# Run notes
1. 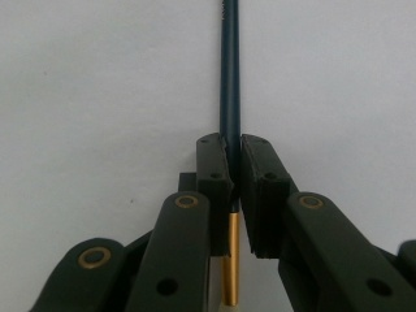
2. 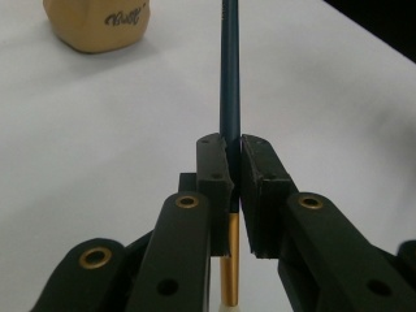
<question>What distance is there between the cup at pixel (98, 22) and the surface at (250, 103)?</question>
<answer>Approximately 0.143 m.</answer>
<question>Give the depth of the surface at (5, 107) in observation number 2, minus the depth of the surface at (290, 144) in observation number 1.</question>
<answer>0.068 m.</answer>
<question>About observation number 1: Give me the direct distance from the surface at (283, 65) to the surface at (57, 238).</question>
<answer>Approximately 0.112 m.</answer>
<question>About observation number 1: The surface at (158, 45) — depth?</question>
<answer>Approximately 0.110 m.</answer>
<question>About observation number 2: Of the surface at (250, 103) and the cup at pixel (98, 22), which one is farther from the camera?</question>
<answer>The surface at (250, 103).</answer>
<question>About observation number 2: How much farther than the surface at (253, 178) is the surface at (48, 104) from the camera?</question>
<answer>Approximately 0.111 m.</answer>
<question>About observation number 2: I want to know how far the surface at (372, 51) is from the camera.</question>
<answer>Approximately 0.419 m.</answer>
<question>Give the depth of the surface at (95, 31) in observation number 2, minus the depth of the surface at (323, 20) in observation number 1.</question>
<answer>0.102 m.</answer>
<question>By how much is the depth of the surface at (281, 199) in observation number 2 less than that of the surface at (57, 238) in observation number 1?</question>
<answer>0.031 m.</answer>
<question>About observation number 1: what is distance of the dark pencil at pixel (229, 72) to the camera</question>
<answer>Approximately 0.109 m.</answer>
